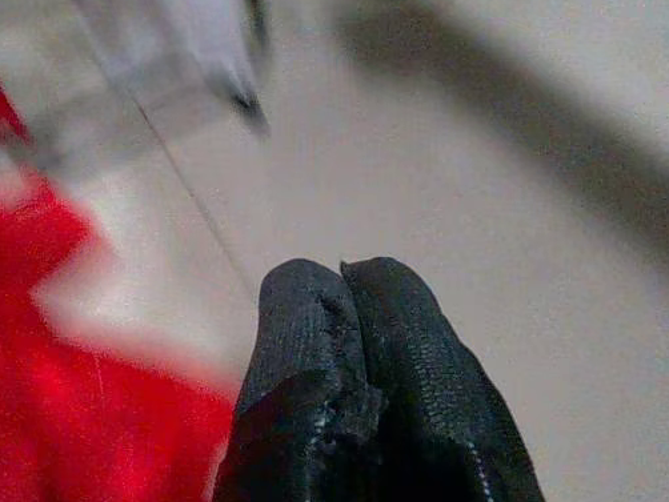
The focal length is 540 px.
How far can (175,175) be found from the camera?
3.365ft

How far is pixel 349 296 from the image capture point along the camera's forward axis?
79 millimetres

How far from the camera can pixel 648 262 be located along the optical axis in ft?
2.906

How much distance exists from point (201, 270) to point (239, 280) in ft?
0.229

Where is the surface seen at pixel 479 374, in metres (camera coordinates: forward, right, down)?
(0.067, 0.018, 0.015)

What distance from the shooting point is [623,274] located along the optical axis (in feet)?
2.880

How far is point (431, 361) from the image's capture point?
0.211 feet

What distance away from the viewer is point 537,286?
868 mm

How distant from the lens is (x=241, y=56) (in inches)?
43.27

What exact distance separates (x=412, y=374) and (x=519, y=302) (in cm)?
84.3

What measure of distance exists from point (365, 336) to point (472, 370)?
0.014 m

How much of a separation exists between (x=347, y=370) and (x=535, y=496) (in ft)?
0.078

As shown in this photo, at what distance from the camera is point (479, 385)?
0.211ft

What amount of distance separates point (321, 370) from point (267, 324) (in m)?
0.014

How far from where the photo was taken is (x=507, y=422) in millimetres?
63

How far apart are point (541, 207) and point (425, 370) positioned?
94.3 centimetres

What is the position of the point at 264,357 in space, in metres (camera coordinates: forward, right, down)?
(0.067, -0.009, 0.013)

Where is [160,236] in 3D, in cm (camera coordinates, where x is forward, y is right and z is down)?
(94.7, -31.4, -2.6)
